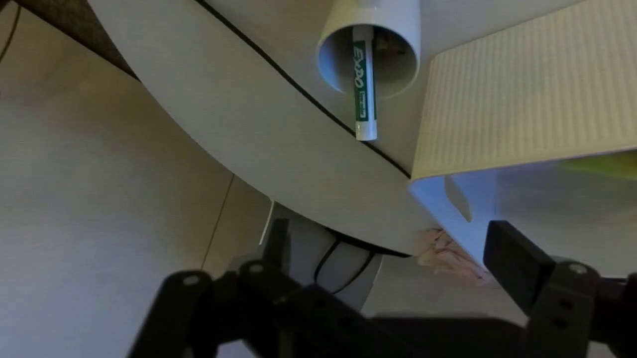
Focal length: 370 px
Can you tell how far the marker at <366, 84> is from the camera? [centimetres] The depth is 28.2 cm.
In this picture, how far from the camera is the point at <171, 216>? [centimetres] Somewhere near 164.4 cm.
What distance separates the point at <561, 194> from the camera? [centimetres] Estimated at 50.6 cm.
